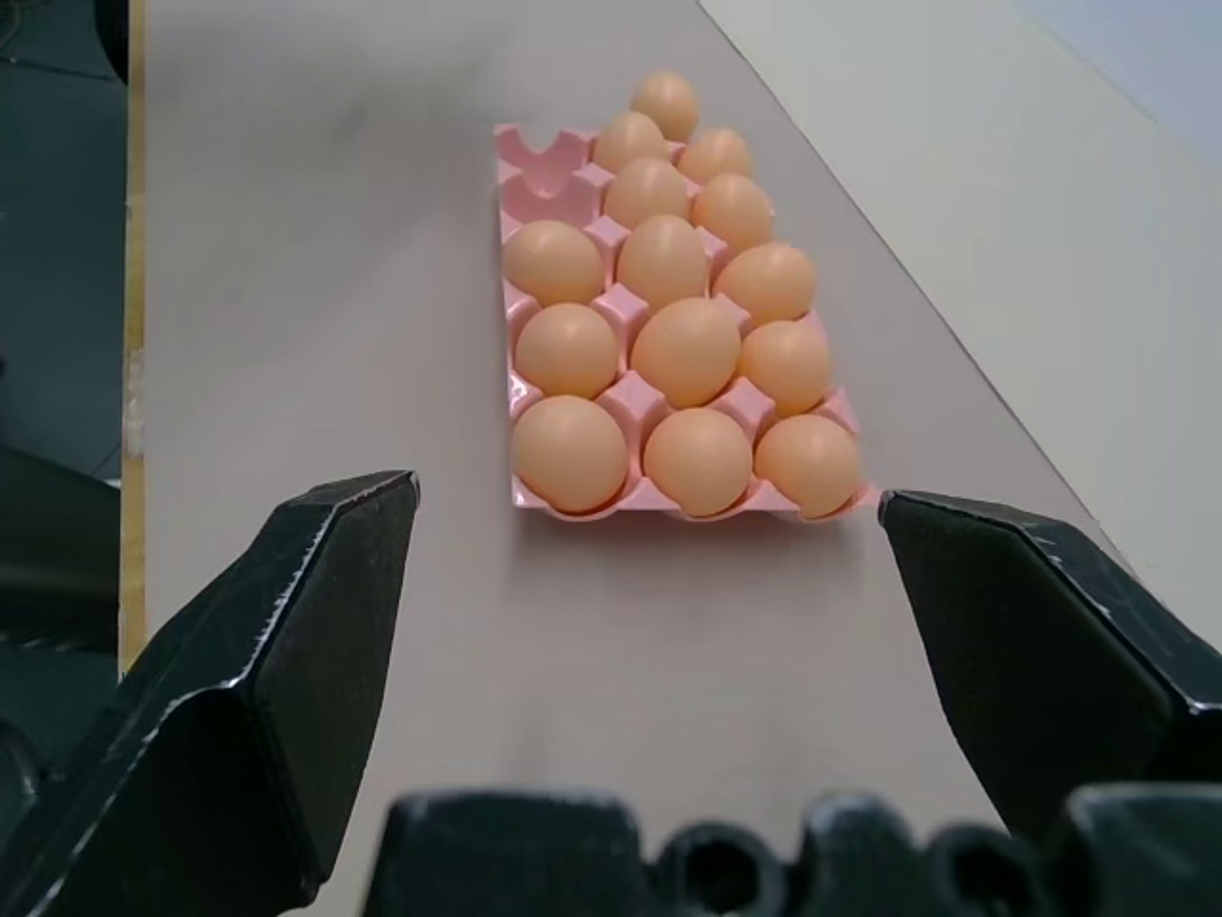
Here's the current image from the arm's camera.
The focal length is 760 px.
Quick one: is the egg seen at (569, 447) under 0.9 inches wide? (yes/no) Answer: no
What distance is the egg seen at (569, 447) from the camera at (inches)? Answer: roughly 10.0 inches
